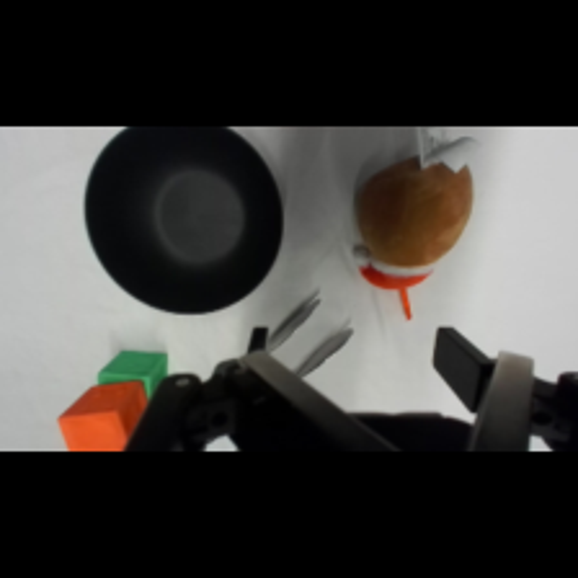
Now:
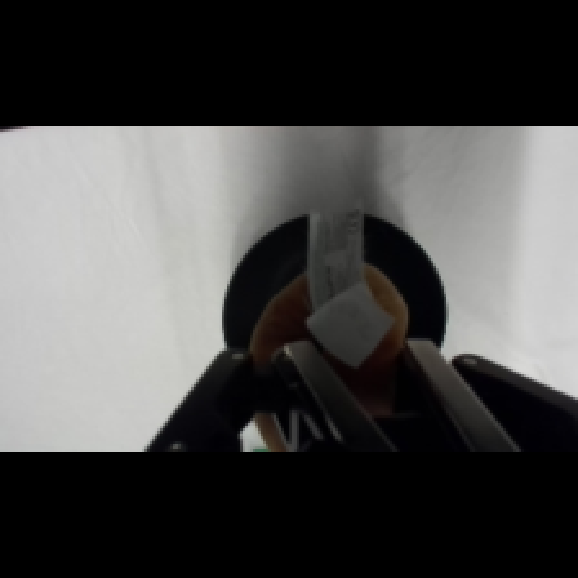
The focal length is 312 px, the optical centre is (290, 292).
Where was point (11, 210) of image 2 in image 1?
out of view
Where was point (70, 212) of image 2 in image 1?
out of view
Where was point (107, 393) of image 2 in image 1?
out of view
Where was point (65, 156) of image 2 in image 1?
out of view
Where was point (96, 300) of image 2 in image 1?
out of view
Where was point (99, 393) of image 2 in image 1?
out of view
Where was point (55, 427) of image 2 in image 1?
out of view
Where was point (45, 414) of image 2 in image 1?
out of view
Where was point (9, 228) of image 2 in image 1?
out of view
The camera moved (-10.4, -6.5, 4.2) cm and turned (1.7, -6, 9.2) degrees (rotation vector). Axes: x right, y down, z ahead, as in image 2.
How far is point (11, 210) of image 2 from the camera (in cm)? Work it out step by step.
Same point in image 1: out of view, so can't triangulate
Estimated depth: about 29.0 cm
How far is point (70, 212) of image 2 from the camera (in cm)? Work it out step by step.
Same point in image 1: out of view, so can't triangulate
Estimated depth: about 28.9 cm
